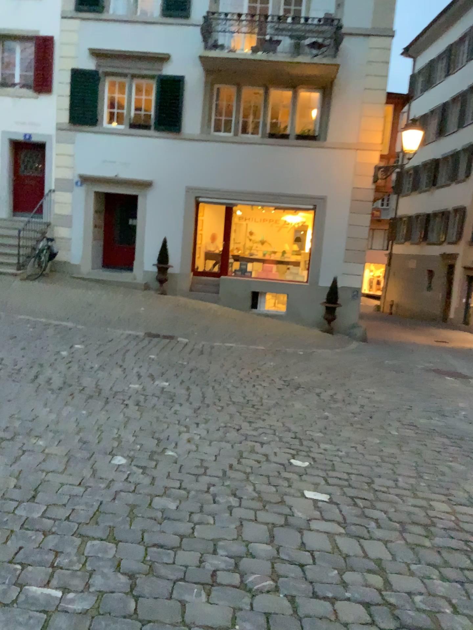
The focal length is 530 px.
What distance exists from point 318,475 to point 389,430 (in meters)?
1.58

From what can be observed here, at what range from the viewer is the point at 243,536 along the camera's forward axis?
2531 millimetres

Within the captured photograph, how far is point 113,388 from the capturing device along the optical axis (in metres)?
4.74

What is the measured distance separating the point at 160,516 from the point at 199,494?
36 centimetres

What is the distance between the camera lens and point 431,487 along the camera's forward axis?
142 inches

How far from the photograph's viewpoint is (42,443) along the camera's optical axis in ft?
10.7

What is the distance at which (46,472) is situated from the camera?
287cm

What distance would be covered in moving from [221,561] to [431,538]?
123 centimetres

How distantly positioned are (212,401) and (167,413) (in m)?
0.67

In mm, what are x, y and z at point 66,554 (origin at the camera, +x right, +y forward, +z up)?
(-702, 2182, -1021)

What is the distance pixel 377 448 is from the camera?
168 inches

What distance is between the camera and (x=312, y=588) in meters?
2.21

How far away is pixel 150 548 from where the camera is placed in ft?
7.56

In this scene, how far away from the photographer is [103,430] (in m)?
3.66

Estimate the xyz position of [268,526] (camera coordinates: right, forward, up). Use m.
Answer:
(0.17, 2.67, -1.11)

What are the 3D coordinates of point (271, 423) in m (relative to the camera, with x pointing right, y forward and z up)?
(0.30, 4.51, -0.99)
